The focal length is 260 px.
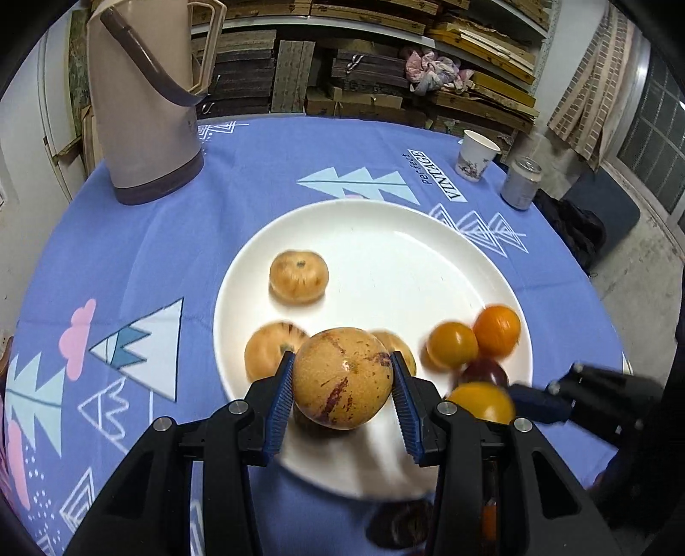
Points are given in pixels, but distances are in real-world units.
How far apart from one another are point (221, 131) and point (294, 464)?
528 millimetres

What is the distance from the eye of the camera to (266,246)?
0.686 feet

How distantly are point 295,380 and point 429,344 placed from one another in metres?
0.116

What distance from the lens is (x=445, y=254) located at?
0.258 m

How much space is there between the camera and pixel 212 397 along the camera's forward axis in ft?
0.529

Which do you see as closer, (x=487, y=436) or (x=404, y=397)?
(x=487, y=436)

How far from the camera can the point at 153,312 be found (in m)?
0.189

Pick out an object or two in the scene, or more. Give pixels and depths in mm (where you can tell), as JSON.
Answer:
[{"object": "beige thermos jug", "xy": [146, 99]}, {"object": "can", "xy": [520, 184], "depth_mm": 356}, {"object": "citrus", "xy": [482, 400], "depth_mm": 101}, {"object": "paper cup", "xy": [475, 156], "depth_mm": 379}, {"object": "white plate", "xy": [385, 240], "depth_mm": 261}]

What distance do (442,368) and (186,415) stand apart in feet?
0.627

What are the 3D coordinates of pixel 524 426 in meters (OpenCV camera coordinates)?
(0.058, 0.043, 0.061)

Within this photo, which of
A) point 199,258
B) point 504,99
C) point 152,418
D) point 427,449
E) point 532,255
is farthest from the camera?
point 504,99

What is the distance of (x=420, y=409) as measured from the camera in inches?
3.07

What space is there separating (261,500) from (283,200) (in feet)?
0.986

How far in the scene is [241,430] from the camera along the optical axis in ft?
0.224

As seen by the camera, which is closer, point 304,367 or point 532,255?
point 304,367

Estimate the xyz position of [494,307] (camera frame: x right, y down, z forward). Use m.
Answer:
(0.119, 0.013, 0.183)

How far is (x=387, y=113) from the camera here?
1089mm

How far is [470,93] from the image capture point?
0.935 metres
